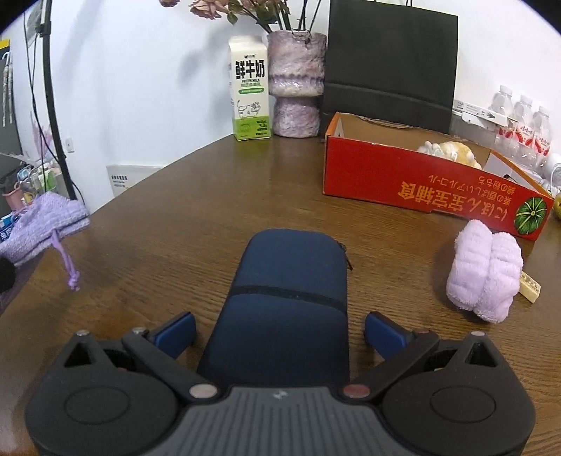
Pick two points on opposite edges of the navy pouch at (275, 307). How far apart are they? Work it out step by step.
True size: about 6.8 cm
Opposite edges: (222, 307), (347, 307)
Size in the image = 347 - 222 = 125 px
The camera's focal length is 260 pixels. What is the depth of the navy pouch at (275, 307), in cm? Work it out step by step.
Distance = focal length * true size / size in the image = 260 * 6.8 / 125 = 14.1 cm
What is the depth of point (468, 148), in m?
0.267
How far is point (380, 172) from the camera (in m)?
0.255
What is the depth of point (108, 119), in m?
0.793
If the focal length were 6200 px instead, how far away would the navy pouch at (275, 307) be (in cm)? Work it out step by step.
Distance = focal length * true size / size in the image = 6200 * 6.8 / 125 = 337.3 cm
